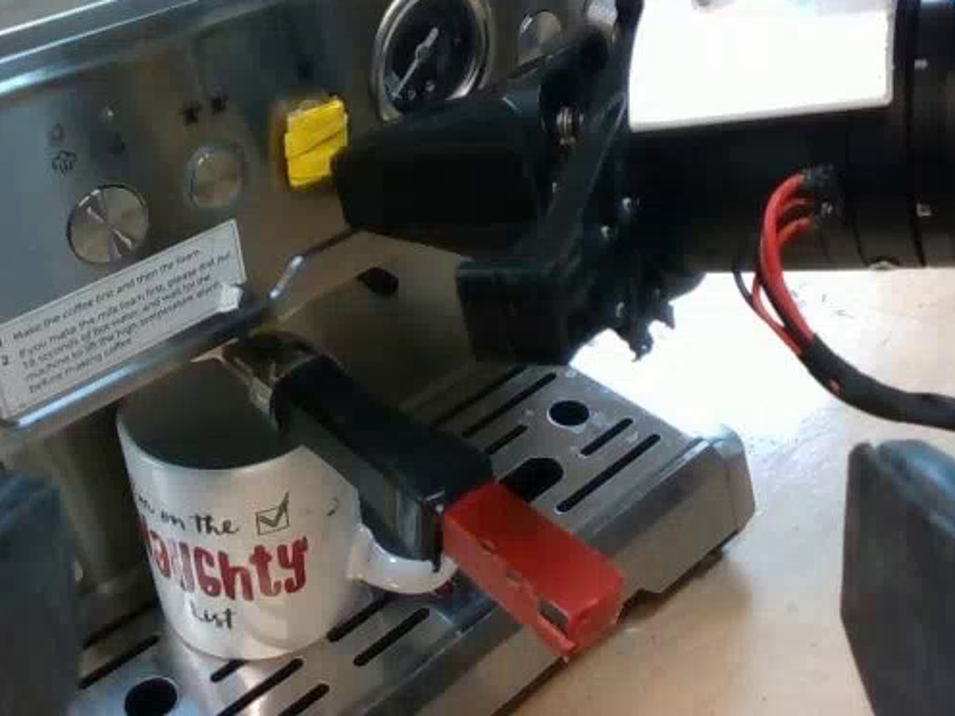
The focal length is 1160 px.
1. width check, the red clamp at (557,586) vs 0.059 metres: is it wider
no
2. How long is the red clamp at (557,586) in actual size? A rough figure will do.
0.05 metres
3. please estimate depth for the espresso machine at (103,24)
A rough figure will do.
0.25 metres
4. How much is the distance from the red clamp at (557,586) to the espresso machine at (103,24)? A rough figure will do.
0.16 metres
